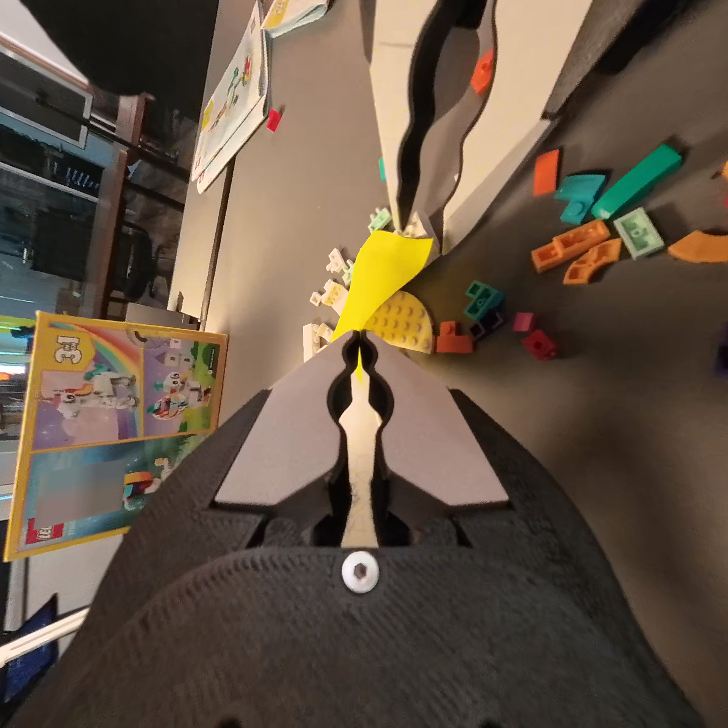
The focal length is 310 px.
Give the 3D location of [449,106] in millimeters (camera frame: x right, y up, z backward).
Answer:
(40, 120, -142)

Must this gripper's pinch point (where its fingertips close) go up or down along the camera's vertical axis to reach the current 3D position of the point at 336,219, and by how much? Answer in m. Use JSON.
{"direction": "up", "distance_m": 0.092}

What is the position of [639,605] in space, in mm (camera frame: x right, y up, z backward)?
(92, -80, -102)

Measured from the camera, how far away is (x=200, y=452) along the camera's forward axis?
7.5cm

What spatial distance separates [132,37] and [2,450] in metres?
4.977

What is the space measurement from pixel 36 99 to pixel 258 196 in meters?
1.861

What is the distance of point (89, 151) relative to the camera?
4568 mm

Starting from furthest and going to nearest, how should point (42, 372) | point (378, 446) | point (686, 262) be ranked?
1. point (42, 372)
2. point (686, 262)
3. point (378, 446)

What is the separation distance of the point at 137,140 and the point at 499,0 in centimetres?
223.6

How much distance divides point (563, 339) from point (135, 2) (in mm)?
1180

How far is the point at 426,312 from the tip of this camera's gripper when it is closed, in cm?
3.8

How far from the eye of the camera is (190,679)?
40mm

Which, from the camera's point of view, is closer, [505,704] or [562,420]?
[505,704]

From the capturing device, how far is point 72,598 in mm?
2661

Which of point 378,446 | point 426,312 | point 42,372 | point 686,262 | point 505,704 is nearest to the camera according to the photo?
point 505,704

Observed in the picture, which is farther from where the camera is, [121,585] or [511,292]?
[511,292]

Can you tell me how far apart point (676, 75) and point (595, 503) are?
0.506 ft

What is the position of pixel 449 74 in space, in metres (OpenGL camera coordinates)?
(0.036, 0.123, -0.129)

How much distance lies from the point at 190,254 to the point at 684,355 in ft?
1.708

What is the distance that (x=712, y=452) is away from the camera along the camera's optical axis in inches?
3.70

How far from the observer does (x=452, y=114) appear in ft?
0.549

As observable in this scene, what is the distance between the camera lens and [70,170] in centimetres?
442.4

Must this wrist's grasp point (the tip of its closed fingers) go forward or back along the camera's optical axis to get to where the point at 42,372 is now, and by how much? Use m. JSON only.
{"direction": "forward", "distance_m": 0.080}

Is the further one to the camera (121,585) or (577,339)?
(577,339)

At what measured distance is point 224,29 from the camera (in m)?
0.431

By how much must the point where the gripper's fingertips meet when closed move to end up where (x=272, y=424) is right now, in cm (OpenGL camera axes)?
(-2.5, -3.2, 6.9)

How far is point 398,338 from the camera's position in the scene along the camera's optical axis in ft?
0.569
